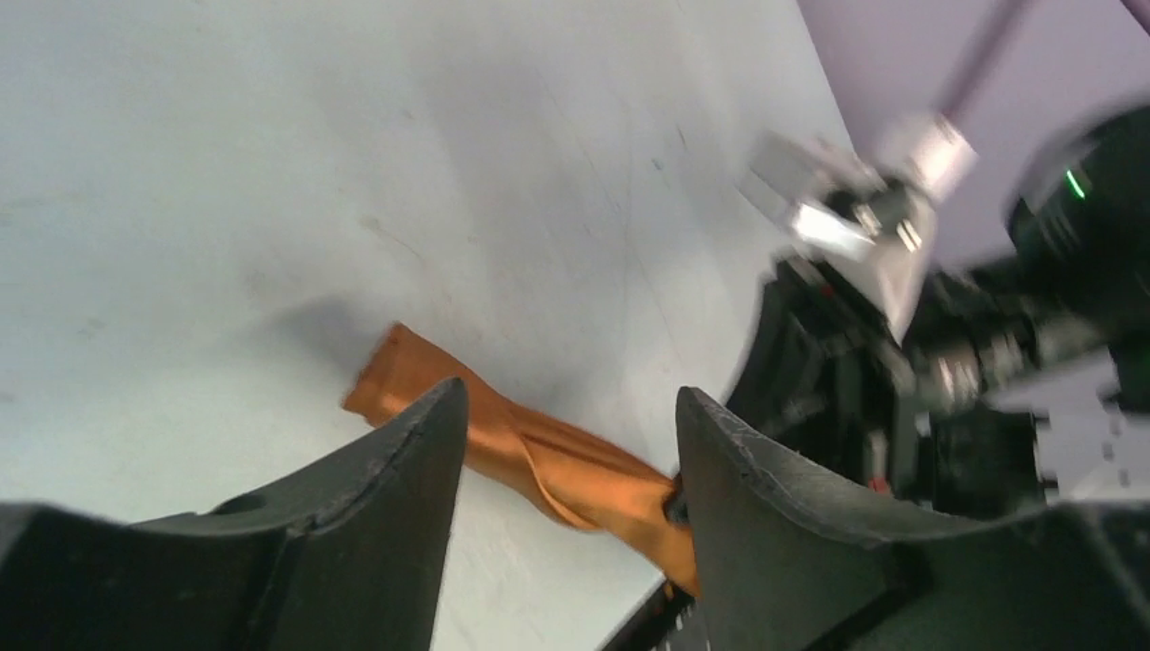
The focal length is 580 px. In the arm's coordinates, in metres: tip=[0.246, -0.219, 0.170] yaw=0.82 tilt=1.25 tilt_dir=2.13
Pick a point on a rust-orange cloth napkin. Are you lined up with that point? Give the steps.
Rust-orange cloth napkin: at (589, 484)
Spot straight below the gripper: (360, 442)
Offset right in the image ≈ 0.075 m
Offset up in the image ≈ -0.020 m
Image right, in the arm's axes = (cos(yaw), sin(yaw)) = (cos(0.82), sin(0.82)) = (0.682, 0.731)
Image up, in the arm's axes = (-sin(yaw), cos(yaw)) = (-0.731, 0.682)
Move = offset right × image right + offset up × image up = 0.075 × (0.682, 0.731) + (-0.020) × (-0.731, 0.682) = (0.066, 0.041) m
Goal = tip + move = (0.246, -0.219) + (0.066, 0.041) = (0.312, -0.178) m
Length of the move = √(0.066² + 0.041²) = 0.078 m
Lined up (within 0.02 m)? 0.078 ≥ 0.02, so no
